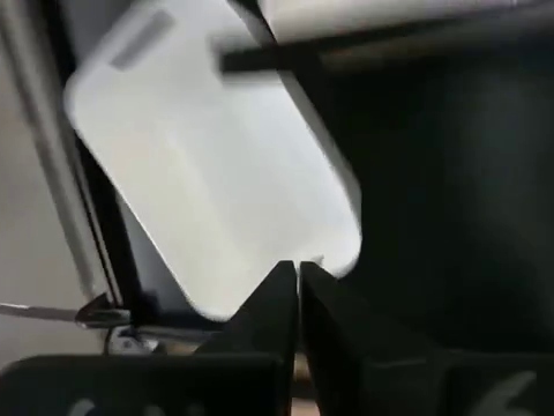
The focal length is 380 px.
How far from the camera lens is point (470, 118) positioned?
0.798 feet

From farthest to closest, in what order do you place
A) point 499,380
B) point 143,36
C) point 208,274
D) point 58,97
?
1. point 58,97
2. point 208,274
3. point 143,36
4. point 499,380

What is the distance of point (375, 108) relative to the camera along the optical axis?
0.839 ft

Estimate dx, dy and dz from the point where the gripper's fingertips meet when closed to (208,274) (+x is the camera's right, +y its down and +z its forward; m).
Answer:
(-0.056, 0.028, 0.160)

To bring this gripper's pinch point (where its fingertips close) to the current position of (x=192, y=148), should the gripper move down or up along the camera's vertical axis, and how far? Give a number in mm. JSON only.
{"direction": "up", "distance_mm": 61}

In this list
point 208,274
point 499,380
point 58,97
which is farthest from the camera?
point 58,97

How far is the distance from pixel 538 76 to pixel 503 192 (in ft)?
0.240

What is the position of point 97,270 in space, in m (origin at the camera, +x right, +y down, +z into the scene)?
(-0.198, 0.069, 0.403)

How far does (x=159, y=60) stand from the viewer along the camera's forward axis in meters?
0.239

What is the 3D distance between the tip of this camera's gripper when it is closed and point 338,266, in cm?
14.6

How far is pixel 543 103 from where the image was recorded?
229 mm

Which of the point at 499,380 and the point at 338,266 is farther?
the point at 338,266

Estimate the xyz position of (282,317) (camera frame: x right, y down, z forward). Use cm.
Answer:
(0.1, 2.1, 7.1)

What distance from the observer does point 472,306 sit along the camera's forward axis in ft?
0.944

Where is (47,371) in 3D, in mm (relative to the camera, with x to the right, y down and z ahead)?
(-22, 15, 34)

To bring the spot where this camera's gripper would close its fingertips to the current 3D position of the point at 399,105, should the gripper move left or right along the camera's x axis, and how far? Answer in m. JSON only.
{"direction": "right", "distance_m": 0.075}

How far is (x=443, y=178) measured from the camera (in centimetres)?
26.4

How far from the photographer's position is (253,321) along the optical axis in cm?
6.8

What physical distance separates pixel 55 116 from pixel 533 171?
401 millimetres

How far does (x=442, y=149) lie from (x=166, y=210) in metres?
0.194

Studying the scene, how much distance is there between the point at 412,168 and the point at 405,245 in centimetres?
6.1

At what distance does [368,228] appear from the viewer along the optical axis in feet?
0.965

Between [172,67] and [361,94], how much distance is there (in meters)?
0.127

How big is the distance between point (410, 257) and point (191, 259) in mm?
167

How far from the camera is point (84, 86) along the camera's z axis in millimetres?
247

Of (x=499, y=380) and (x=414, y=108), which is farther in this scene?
(x=414, y=108)

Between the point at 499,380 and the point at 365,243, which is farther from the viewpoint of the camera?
the point at 365,243
